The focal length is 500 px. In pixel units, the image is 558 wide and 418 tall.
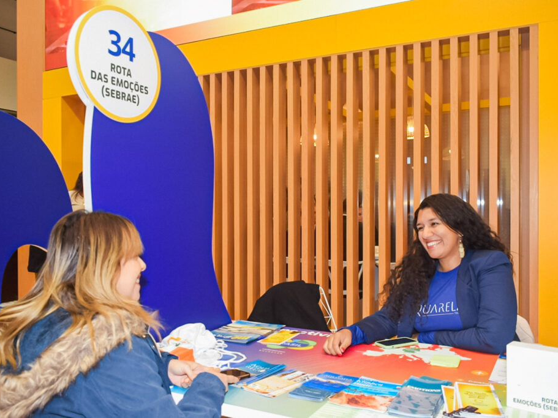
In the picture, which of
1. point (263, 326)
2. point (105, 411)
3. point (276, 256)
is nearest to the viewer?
point (105, 411)

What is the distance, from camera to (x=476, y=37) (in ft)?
11.2

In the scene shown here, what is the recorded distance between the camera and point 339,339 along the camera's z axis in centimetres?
202

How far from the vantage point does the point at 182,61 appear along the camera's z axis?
99.5 inches

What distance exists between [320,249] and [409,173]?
3287mm

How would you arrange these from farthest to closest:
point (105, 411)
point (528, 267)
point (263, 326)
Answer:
1. point (528, 267)
2. point (263, 326)
3. point (105, 411)

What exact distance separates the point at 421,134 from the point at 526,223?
91 cm

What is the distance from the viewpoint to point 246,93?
4.44 meters

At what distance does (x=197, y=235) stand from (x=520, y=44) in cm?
292

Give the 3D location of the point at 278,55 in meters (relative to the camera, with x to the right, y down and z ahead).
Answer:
(-0.01, -1.24, 4.05)

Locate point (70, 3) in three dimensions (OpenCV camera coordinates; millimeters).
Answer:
(-2163, -2131, 5137)

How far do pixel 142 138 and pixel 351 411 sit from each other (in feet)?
4.57

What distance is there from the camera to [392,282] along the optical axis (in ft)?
8.27

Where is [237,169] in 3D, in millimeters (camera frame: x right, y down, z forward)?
(-354, -342, 4301)

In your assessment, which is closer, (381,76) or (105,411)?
(105,411)

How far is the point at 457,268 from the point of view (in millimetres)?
2368

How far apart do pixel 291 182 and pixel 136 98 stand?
6.97ft

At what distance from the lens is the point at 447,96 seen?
6.39 meters

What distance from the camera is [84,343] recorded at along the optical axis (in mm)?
1150

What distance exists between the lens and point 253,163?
14.0 ft

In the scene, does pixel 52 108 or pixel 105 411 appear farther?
pixel 52 108

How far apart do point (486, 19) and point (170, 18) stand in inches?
107

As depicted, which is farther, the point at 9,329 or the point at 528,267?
the point at 528,267
